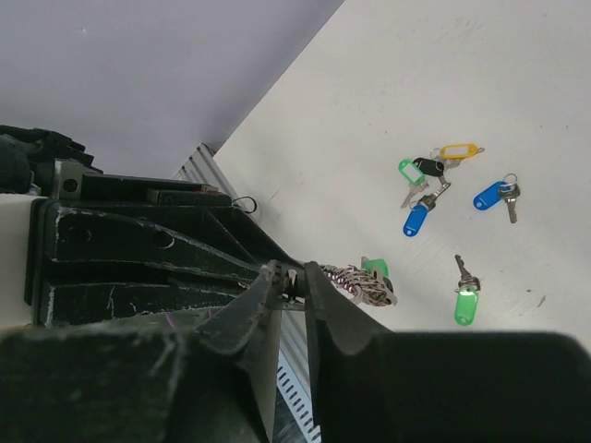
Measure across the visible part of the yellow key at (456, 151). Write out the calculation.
Real size ≈ 5.5 cm
Edges: (440, 151), (482, 151)
Size in pixels = 482 − 440 = 42 px
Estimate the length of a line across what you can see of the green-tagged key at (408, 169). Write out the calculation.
Real size ≈ 4.5 cm
Edges: (401, 161), (420, 183)
Size in pixels = √((420 − 401)² + (183 − 161)²) = 29 px
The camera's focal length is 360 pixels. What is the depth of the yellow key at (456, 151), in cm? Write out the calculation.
Depth = focal length × real size / size in pixels = 360 × 5.5 / 42 = 47.1 cm
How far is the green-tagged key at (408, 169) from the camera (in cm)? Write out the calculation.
Depth = focal length × real size / size in pixels = 360 × 4.5 / 29 = 55.9 cm
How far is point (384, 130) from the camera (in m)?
0.58
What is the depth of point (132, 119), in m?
0.71
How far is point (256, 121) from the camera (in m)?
0.76
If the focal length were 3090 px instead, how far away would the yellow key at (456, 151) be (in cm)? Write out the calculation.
Depth = focal length × real size / size in pixels = 3090 × 5.5 / 42 = 404.6 cm
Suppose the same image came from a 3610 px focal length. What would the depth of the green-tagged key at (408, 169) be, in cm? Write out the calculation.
Depth = focal length × real size / size in pixels = 3610 × 4.5 / 29 = 560.2 cm
